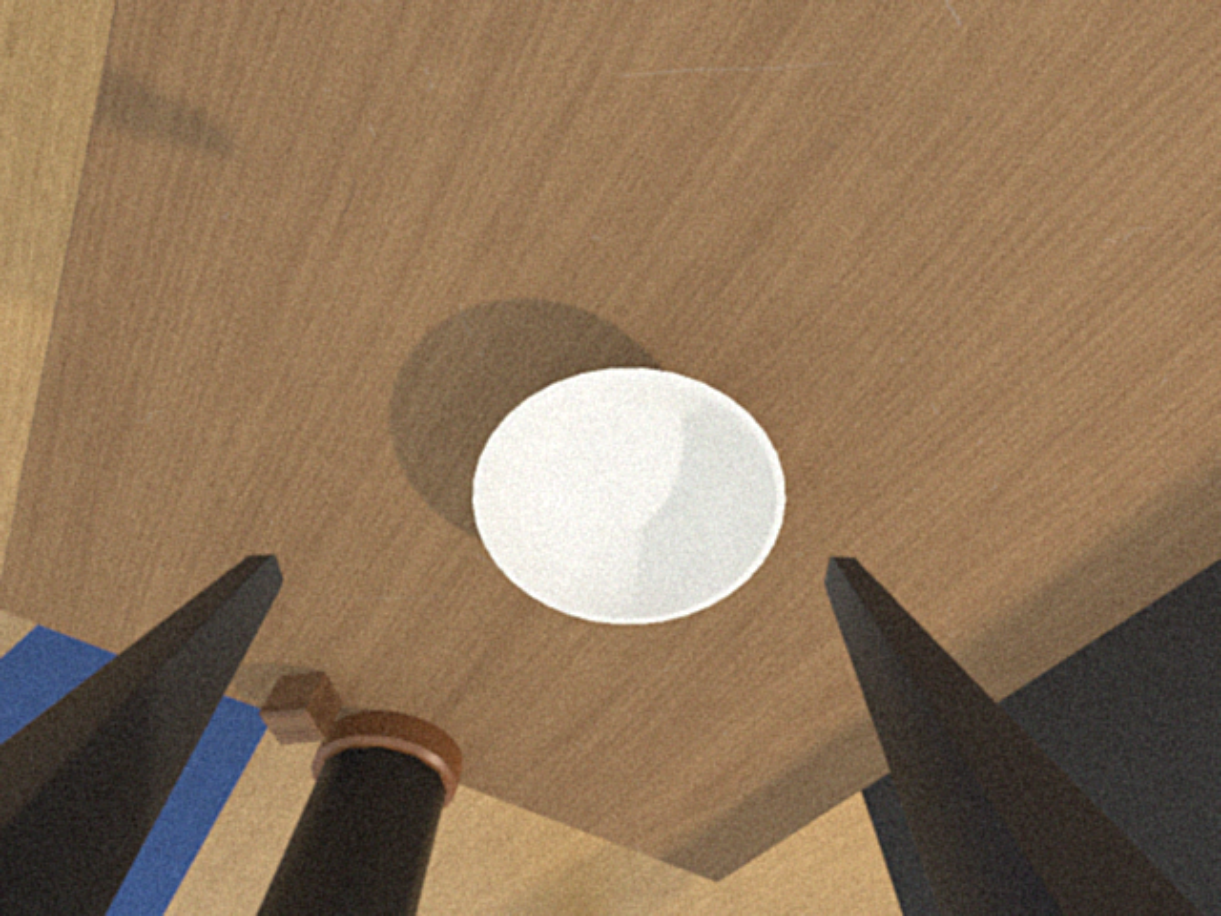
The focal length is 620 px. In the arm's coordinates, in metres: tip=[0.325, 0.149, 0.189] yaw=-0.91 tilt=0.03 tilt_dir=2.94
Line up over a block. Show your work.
Block: pixel (302, 708)
Spot straight below the gripper: (590, 318)
Error right in the image ≈ -0.159 m
Error up in the image ≈ -0.212 m
Image right, in the arm's axes = (cos(yaw), sin(yaw)) = (cos(-0.91), sin(-0.91)) = (0.614, -0.790)
Image up, in the arm's axes = (-sin(yaw), cos(yaw)) = (0.790, 0.614)
Move = error right * image right + error up * image up = -0.159 * (0.614, -0.790) + (-0.212) * (0.790, 0.614) = (-0.265, -0.005) m
New position = tip + move = (0.325, 0.149) + (-0.265, -0.005) = (0.060, 0.144) m
Length of the move = sqrt((-0.265)^2 + (-0.005)^2) = 0.265 m
Lined up to begin with (within 0.02 m)? 0.265 >= 0.02, so no
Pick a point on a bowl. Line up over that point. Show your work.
Bowl: pixel (628, 495)
Spot straight below the gripper: (590, 318)
Error right in the image ≈ 0.018 m
Error up in the image ≈ -0.083 m
Image right, in the arm's axes = (cos(yaw), sin(yaw)) = (cos(-0.91), sin(-0.91)) = (0.614, -0.790)
Image up, in the arm's axes = (-sin(yaw), cos(yaw)) = (0.790, 0.614)
Move = error right * image right + error up * image up = 0.018 * (0.614, -0.790) + (-0.083) * (0.790, 0.614) = (-0.055, -0.065) m
New position = tip + move = (0.325, 0.149) + (-0.055, -0.065) = (0.270, 0.084) m
Length of the move = sqrt((-0.055)^2 + (-0.065)^2) = 0.085 m
Lined up to begin with (within 0.02 m)? 0.085 >= 0.02, so no
